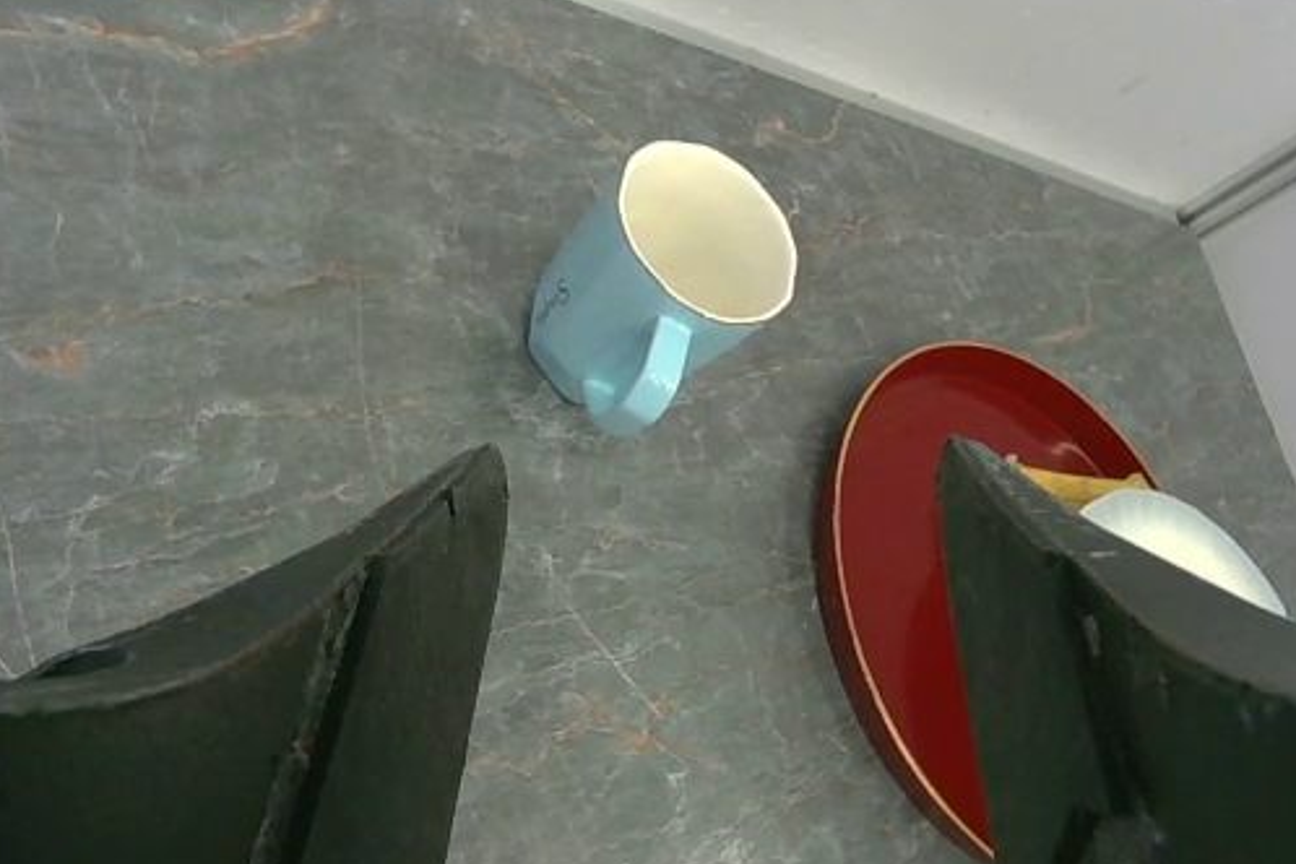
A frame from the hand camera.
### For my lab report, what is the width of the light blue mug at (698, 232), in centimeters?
around 7.5 centimetres

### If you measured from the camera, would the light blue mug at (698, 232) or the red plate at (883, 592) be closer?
the light blue mug

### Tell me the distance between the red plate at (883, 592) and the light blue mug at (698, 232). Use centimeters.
around 21.0 centimetres

